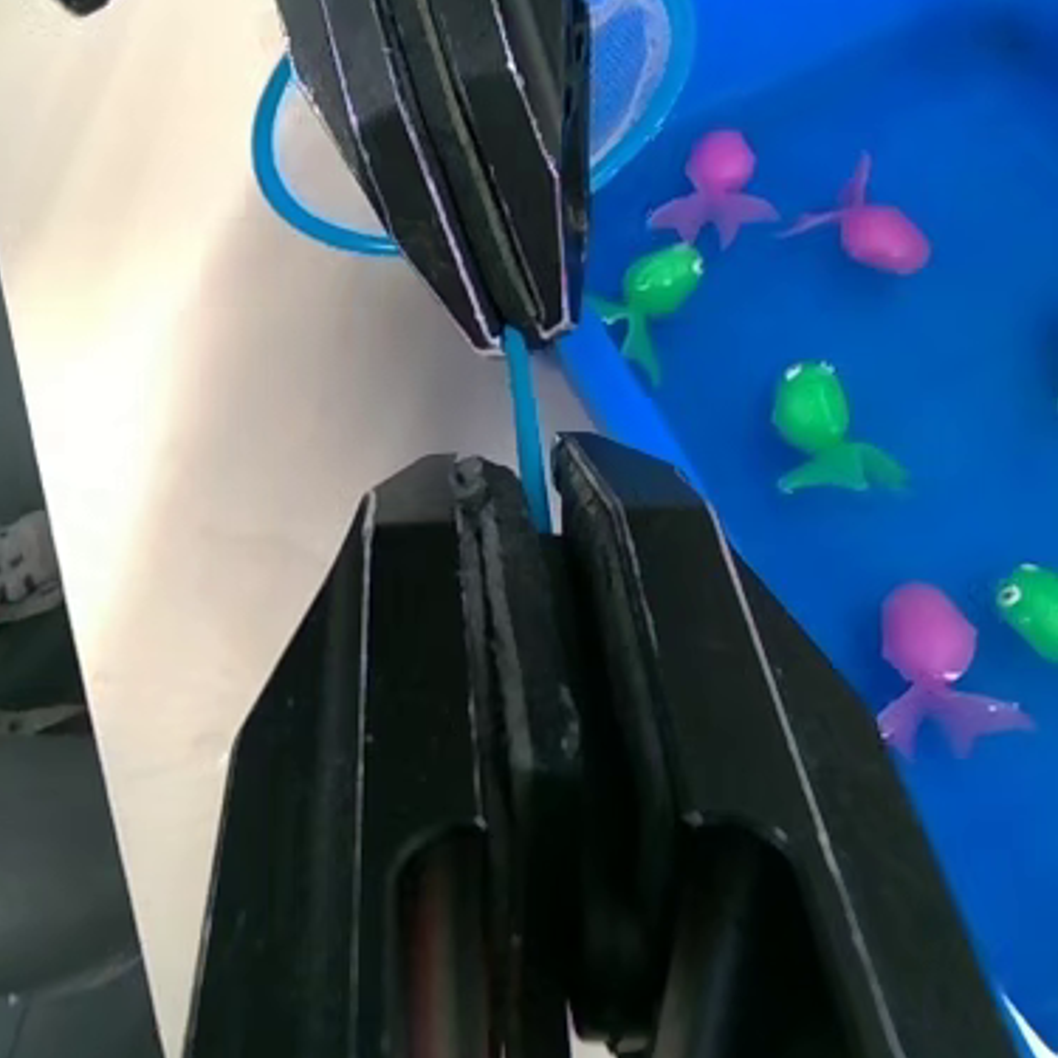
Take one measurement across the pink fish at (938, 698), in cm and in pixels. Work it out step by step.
Physical size ≈ 3.3 cm
Edge pixels: (882, 607), (969, 749)
Size in pixels = sqrt((969 - 882)^2 + (749 - 607)^2) = 167 px
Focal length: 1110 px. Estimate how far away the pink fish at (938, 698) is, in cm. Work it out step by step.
Distance from the camera = focal length * physical size / size in pixels = 1110 * 3.3 / 167 = 21.9 cm
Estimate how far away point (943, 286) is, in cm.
28.6
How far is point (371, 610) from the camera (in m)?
0.068
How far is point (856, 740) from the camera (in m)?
0.061
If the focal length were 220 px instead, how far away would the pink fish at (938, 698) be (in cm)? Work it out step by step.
Distance from the camera = focal length * physical size / size in pixels = 220 * 3.3 / 167 = 4.3 cm
